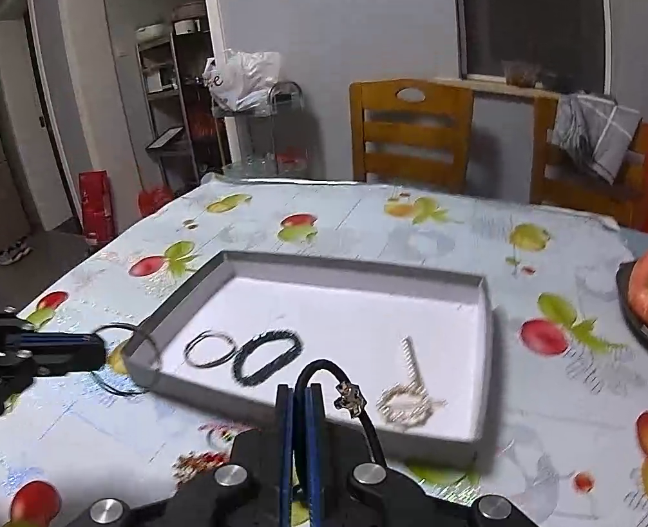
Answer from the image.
Of the two, point (178, 140) and point (605, 459), which is closest to the camera? point (605, 459)
Give the depth of point (487, 337) relative to the camera. Report lengths in feet. approximately 1.0 feet
Which sits closer to the camera, point (206, 35) or point (52, 430), in this frame? point (52, 430)
Quick check: how far is point (119, 162) from point (487, 337) (feet)? approximately 8.6 feet
Pick the nearer of point (119, 162) and point (297, 49). point (297, 49)
How far apart, point to point, are point (178, 140) and point (206, 35) (feet)? approximately 2.5 feet
